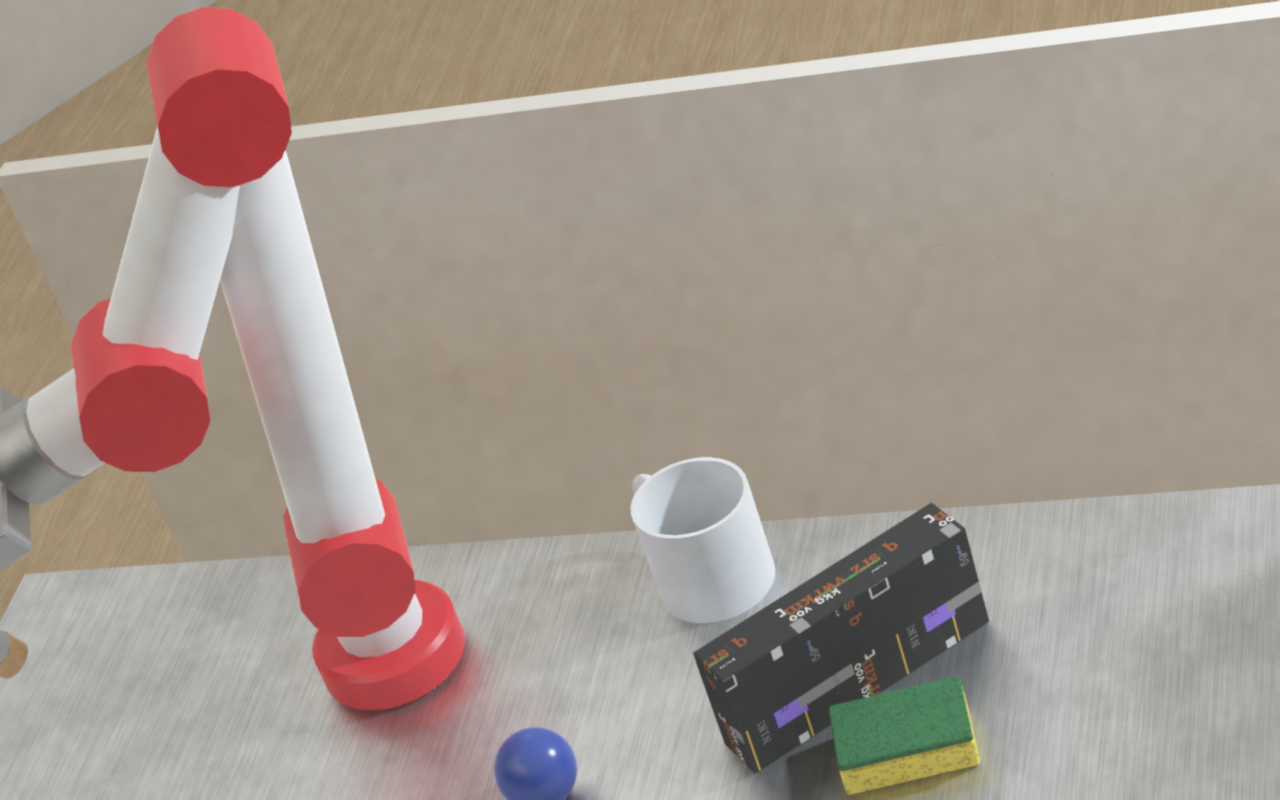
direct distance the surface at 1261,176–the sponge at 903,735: 0.54 m
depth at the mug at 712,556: 1.92 m
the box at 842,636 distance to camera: 1.81 m
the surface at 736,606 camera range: 1.95 m
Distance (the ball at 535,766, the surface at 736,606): 0.22 m
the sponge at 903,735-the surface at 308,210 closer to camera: the sponge at 903,735
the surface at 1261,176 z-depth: 2.02 m
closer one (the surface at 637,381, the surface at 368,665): the surface at 368,665
